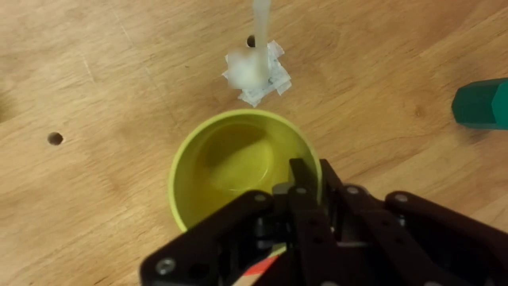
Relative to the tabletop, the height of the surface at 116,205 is 0 cm.
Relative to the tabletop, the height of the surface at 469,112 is 2 cm.
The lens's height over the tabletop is 23 cm.
